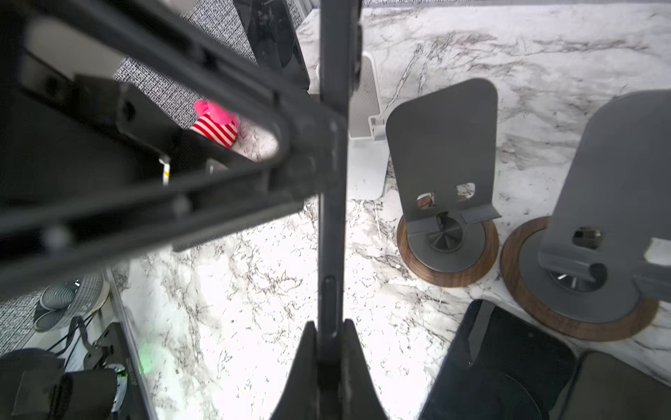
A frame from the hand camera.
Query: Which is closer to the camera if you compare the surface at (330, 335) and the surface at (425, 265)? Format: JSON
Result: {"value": "surface at (330, 335)"}
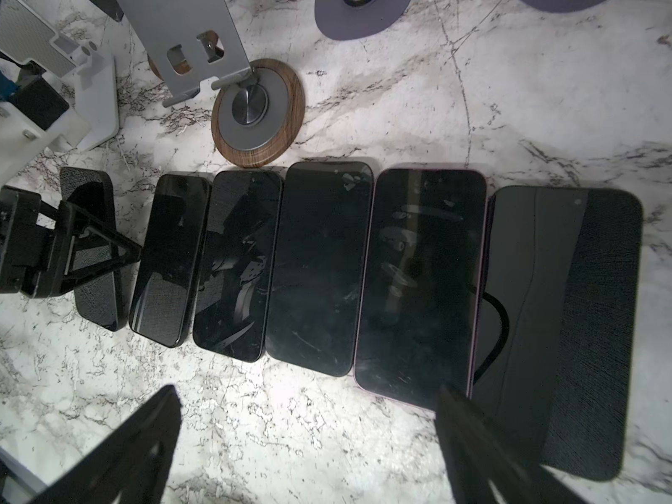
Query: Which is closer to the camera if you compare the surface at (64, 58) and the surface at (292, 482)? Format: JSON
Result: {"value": "surface at (292, 482)"}
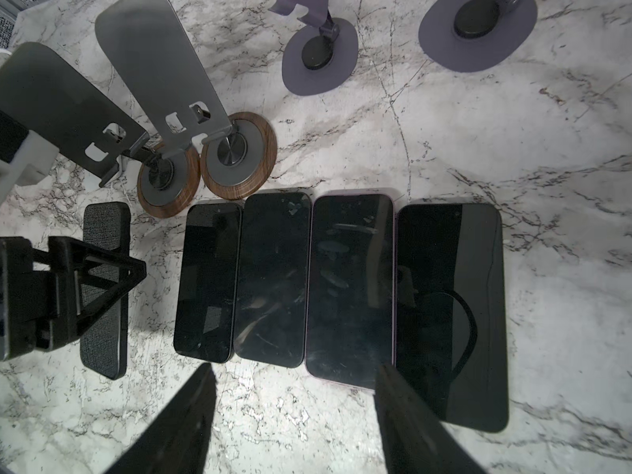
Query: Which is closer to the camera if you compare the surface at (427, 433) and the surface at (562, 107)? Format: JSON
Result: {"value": "surface at (427, 433)"}
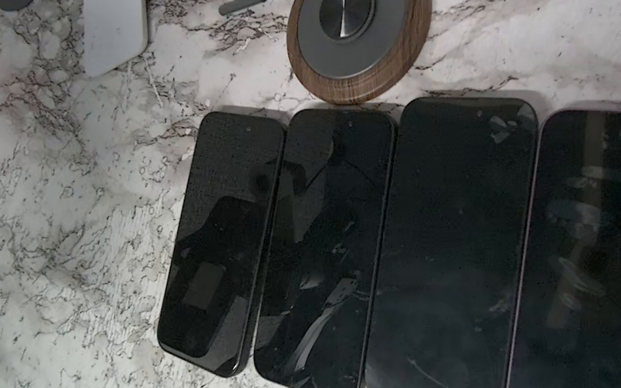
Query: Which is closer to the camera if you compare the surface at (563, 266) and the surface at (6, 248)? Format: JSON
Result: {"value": "surface at (563, 266)"}
